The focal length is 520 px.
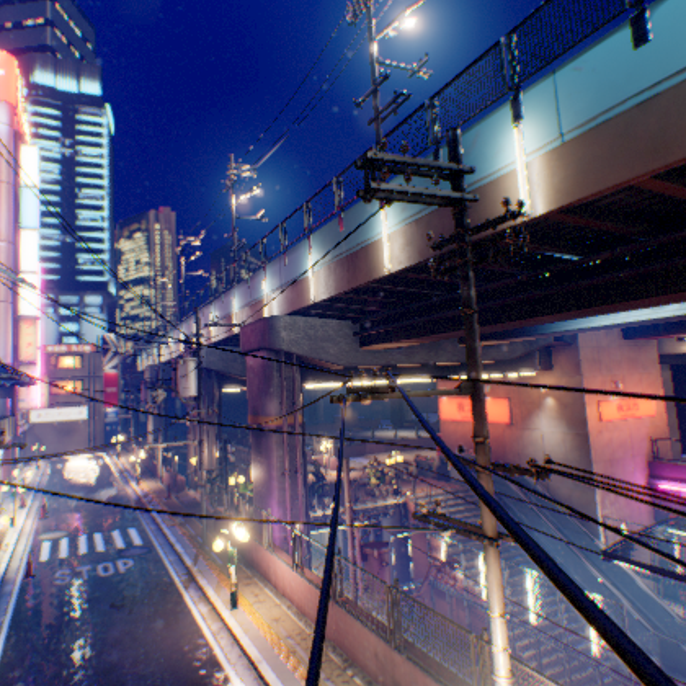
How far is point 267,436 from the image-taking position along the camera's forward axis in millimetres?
21993

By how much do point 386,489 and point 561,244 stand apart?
18.9 meters

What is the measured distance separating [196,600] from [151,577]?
314 centimetres

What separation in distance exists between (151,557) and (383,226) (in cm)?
1597

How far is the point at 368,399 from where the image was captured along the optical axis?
6427mm

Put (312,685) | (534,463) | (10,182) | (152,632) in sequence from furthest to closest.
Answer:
(10,182) > (152,632) > (534,463) > (312,685)

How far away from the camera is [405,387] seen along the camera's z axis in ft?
223

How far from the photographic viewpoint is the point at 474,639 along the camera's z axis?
8.72 metres

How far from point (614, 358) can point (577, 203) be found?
23526 mm

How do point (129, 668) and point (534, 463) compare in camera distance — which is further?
point (129, 668)

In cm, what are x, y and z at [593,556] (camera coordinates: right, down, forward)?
(1260, 1076, 2814)

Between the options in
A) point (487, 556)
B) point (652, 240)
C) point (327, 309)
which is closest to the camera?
point (487, 556)

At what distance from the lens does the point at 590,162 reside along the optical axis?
9283 mm

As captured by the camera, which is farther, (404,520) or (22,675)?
(404,520)

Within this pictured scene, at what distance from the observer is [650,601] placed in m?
25.7

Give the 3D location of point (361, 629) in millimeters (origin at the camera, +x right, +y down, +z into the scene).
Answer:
(363, 6315, 11888)

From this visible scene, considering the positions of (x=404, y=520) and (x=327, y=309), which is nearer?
(x=327, y=309)

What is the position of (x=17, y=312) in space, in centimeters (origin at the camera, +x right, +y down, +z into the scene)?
(-2435, -228, 3705)

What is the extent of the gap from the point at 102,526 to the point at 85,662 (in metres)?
14.3

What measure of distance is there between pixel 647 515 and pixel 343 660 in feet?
80.2

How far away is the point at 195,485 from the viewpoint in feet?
111

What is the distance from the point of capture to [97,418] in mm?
60850

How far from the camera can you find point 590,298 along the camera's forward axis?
43.7ft
